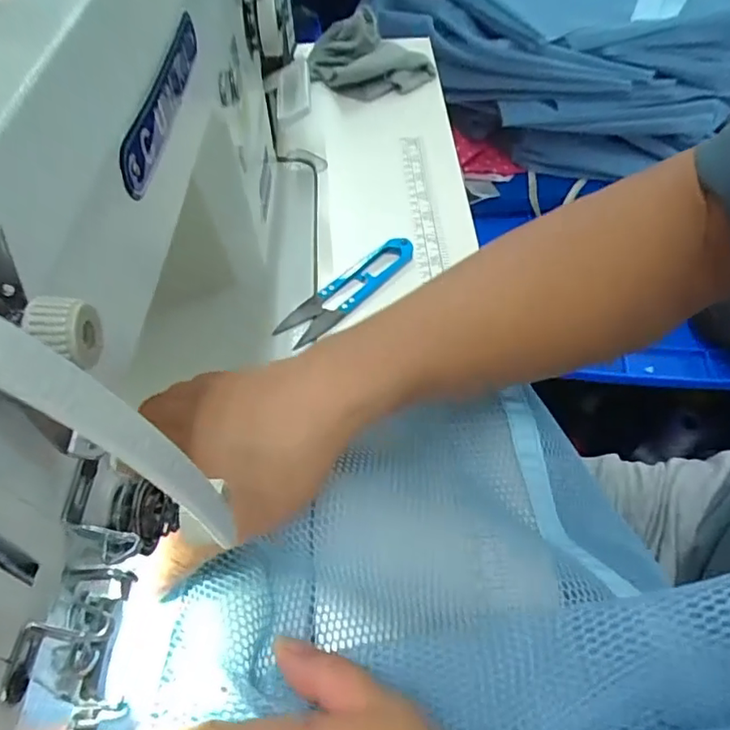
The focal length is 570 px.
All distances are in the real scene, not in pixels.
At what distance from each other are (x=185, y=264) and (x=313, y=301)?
8.8 centimetres

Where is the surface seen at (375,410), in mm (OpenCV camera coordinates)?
(4, 20, 249)

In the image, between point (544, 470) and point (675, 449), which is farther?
point (675, 449)

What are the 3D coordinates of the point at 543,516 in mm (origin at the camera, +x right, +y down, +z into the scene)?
(95, 80, 302)

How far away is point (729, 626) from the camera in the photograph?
204mm

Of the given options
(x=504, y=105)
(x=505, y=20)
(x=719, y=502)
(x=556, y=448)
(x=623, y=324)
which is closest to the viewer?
(x=623, y=324)

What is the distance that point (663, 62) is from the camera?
0.719m

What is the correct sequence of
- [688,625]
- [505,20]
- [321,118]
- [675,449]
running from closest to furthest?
[688,625]
[321,118]
[505,20]
[675,449]

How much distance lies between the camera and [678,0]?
33.79 inches

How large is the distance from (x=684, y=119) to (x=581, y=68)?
0.543 feet

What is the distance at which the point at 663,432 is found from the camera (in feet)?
3.397

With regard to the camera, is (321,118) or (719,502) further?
(321,118)

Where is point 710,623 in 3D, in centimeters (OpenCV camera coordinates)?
(12.5, 9.3, 20.7)

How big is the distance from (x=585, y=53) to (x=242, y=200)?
0.578 meters

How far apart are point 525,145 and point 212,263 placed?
1.915 ft

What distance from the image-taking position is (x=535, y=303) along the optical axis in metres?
0.278

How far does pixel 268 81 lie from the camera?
0.449 metres

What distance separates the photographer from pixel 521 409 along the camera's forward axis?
33.2 centimetres

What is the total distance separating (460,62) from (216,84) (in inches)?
20.60

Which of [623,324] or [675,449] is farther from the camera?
[675,449]

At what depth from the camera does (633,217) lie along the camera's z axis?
0.290 metres

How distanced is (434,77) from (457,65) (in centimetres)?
20.2

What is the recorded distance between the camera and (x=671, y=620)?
8.36 inches
